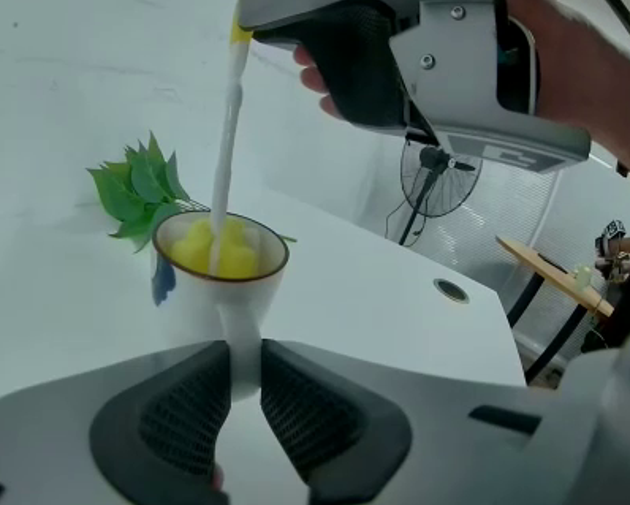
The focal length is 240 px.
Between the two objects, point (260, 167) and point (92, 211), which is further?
point (260, 167)

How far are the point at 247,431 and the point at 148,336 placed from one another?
108mm

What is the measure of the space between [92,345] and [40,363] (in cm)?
4.3

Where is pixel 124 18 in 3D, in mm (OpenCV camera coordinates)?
(-235, -323, 165)

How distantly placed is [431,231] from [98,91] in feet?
7.750

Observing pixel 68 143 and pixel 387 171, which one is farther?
pixel 387 171

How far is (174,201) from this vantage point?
289 mm

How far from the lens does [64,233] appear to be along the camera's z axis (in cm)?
19.5

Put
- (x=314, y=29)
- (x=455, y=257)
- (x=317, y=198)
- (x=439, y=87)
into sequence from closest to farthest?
(x=439, y=87)
(x=314, y=29)
(x=317, y=198)
(x=455, y=257)

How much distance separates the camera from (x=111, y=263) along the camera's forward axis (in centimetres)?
20.1

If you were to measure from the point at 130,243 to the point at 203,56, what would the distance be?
0.350 metres

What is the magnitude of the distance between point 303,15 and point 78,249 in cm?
31.6

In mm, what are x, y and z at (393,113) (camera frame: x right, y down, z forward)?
(46, -74, 121)

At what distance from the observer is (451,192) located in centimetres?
176.6

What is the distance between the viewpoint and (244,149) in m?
0.519

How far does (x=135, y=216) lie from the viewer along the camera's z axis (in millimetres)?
241

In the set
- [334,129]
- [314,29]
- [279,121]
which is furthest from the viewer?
[334,129]

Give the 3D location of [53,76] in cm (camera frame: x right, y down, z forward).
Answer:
(-30.5, -21.7, 13.0)

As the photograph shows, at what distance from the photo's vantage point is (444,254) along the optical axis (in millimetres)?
2231

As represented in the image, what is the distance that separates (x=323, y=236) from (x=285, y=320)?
24.2 cm

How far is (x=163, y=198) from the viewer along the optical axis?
27.2cm

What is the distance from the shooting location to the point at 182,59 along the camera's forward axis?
10.92 inches
